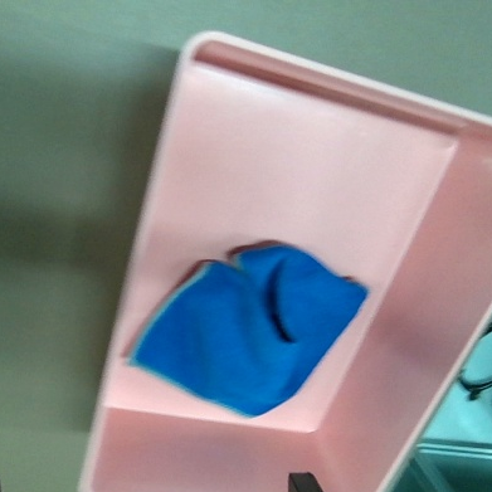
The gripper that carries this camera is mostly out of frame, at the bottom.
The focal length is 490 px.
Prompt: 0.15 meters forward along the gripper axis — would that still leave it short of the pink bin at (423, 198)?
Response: Yes

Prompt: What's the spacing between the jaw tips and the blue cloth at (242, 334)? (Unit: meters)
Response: It measures 0.235 meters.

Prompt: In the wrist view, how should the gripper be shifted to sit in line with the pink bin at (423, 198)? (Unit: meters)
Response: Slide 0.208 meters right and 0.117 meters up.

